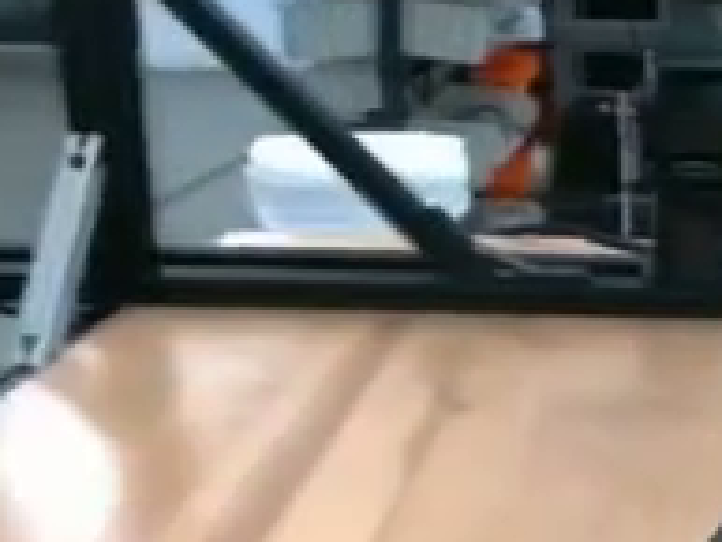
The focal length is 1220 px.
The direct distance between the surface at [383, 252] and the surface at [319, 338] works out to 10 centimetres.
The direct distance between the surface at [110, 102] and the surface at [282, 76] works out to 10 centimetres.
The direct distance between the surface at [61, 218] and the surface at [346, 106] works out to 213 centimetres.
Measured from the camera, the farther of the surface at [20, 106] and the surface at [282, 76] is the surface at [20, 106].
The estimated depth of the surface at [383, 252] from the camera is 82 centimetres.
